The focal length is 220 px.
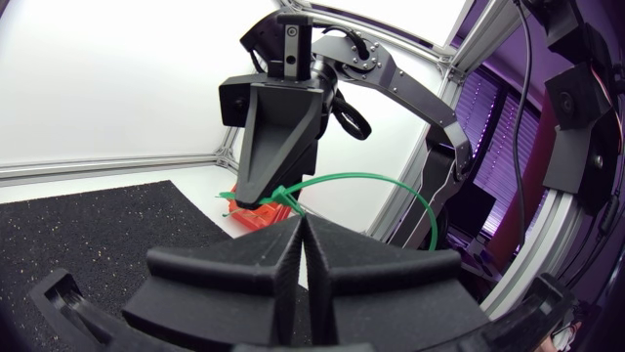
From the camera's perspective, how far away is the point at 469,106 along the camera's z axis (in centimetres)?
202.2

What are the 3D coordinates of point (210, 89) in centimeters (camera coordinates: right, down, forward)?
(-34.5, -26.0, 74.3)

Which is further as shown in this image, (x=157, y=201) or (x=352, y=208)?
(x=352, y=208)

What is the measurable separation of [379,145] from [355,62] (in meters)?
0.582

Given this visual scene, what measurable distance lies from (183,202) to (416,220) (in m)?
0.557

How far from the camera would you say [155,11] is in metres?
0.388

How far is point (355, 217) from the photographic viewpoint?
0.805 metres

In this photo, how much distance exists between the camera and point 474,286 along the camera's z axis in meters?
1.205

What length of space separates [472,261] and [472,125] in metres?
1.618

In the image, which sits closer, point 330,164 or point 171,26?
point 171,26

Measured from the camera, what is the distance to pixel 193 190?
65.0 centimetres

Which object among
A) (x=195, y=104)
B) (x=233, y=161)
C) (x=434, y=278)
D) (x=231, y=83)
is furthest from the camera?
(x=233, y=161)

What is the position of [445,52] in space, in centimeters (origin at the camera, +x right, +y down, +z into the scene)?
(50.0, -37.6, 59.3)

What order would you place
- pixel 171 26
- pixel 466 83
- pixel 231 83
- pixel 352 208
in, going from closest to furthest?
pixel 231 83, pixel 171 26, pixel 352 208, pixel 466 83

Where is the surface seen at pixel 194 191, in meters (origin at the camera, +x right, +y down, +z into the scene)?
(-0.349, 0.102, 0.647)

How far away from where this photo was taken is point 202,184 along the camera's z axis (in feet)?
2.334

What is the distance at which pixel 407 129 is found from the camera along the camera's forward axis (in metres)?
0.728

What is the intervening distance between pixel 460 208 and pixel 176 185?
1936 millimetres

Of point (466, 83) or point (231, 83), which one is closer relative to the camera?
point (231, 83)

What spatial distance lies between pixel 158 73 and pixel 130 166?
29.2cm

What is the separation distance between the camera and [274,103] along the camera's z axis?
0.473 feet

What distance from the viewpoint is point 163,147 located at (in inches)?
26.25

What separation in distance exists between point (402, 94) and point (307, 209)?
2.193ft
